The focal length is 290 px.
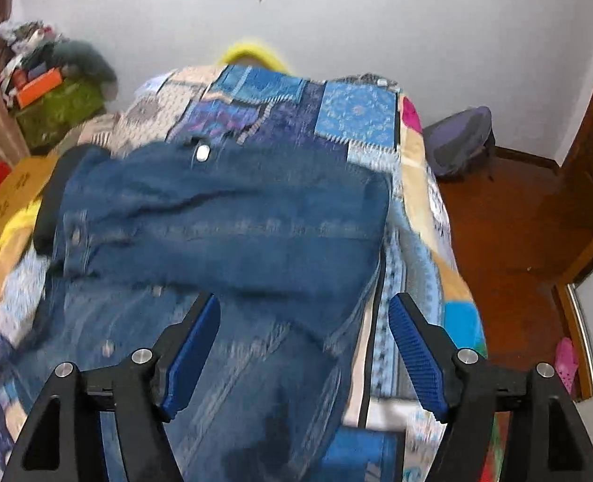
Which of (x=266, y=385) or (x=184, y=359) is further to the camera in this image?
(x=266, y=385)

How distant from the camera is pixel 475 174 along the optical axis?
1340 millimetres

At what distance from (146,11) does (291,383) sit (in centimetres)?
168.5

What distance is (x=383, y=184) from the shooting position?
1.070 ft

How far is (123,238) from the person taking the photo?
355 mm

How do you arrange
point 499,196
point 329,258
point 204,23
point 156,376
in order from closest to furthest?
point 156,376
point 329,258
point 204,23
point 499,196

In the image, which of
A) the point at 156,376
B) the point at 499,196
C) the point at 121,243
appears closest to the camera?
the point at 156,376

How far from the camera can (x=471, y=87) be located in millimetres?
1184

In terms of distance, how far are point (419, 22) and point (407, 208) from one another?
112.0 cm

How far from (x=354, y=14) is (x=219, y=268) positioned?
1.32 metres

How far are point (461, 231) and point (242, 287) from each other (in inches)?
44.13

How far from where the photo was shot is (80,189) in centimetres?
36.1

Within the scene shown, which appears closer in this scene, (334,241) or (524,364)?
(334,241)

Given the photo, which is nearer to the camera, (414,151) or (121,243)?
(121,243)

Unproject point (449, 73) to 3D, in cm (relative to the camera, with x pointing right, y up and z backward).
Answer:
(78.9, 85.1, -115.7)

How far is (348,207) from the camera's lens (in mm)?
312

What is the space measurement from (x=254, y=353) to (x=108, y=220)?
0.29m

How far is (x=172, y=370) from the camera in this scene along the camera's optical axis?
7.1 centimetres

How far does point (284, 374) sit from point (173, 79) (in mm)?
757

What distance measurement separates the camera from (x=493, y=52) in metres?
0.99

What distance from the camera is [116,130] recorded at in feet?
1.92

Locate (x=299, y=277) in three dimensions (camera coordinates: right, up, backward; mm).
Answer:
(2, -36, -286)

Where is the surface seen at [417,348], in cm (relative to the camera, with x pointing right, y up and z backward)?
(3.9, -3.6, -8.5)
